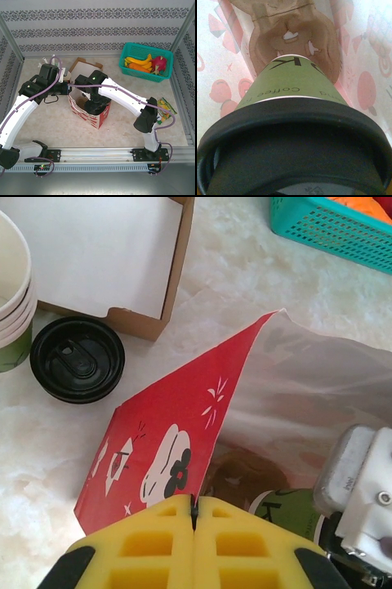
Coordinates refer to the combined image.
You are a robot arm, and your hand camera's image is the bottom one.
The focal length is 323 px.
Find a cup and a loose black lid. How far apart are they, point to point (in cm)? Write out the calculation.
Cup: pixel (289, 511), depth ≈ 23.1 cm
Loose black lid: pixel (77, 359), depth ≈ 33.3 cm
Difference across the image ≈ 22.5 cm
Depth difference = 33.3 - 23.1 = 10.2 cm
Straight-line distance = sqrt(difference across the image^2 + depth difference^2) = sqrt(22.5^2 + 10.2^2) = 24.7 cm
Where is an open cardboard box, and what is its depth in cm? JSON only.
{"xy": [107, 246], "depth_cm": 38.0}
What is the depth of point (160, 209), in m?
0.42
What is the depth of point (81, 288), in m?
0.36
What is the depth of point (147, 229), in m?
0.40
